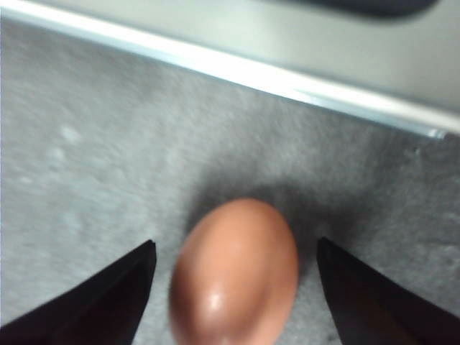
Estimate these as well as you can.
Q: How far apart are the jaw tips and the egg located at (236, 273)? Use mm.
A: 21 mm
